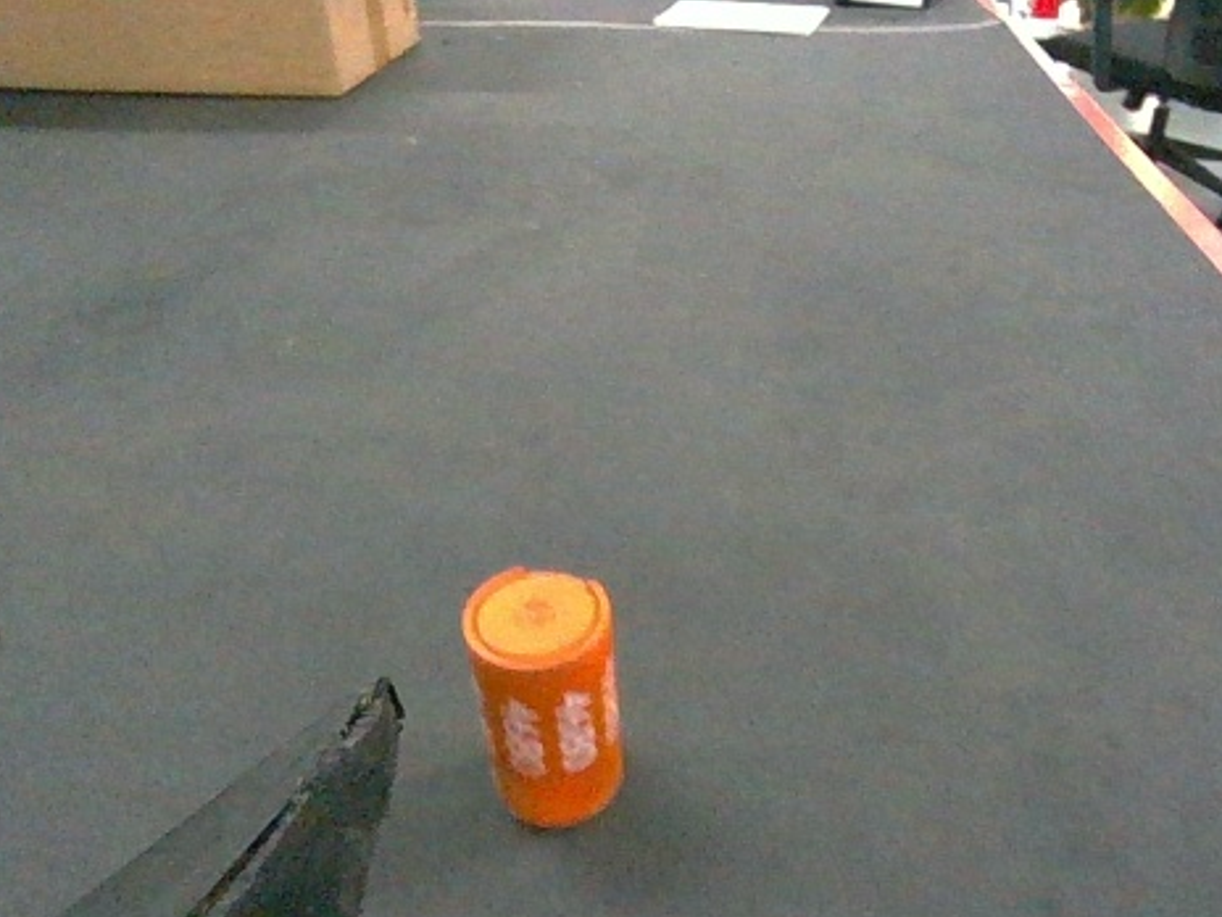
Query: To grasp the orange cap, what opening width is needed? No need to be exact. Answer in a sentence.
Result: I'd estimate 4 centimetres.
Query: Give an estimate of the overall length of the orange cap. No need to be exact. Tell me briefly.
Result: 9 centimetres.
